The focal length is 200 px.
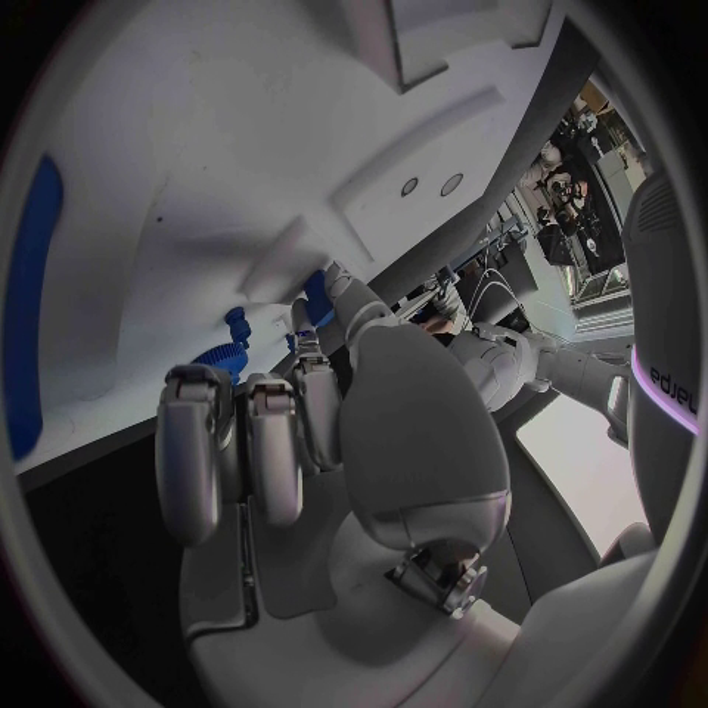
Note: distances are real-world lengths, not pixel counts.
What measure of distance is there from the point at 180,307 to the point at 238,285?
0.109 feet

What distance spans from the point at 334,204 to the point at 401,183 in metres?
0.039

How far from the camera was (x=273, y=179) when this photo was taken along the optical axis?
2.35 inches

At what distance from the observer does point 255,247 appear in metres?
0.085

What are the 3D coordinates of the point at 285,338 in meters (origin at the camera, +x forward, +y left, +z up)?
(0.236, 0.076, 0.015)

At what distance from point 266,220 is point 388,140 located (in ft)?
0.207

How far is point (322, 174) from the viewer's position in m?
0.071

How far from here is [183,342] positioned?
10.2cm

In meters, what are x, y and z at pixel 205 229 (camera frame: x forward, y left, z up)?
(0.057, 0.052, 0.037)

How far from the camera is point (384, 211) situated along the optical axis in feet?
0.361

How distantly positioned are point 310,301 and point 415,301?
57.95 inches

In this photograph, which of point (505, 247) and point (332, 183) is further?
point (505, 247)

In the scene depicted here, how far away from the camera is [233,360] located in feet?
0.480

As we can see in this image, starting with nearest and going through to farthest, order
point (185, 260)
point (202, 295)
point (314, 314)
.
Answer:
point (185, 260) < point (202, 295) < point (314, 314)

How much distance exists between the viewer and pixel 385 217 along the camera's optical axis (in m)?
0.118

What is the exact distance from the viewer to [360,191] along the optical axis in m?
0.085

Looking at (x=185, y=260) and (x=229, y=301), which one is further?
(x=229, y=301)
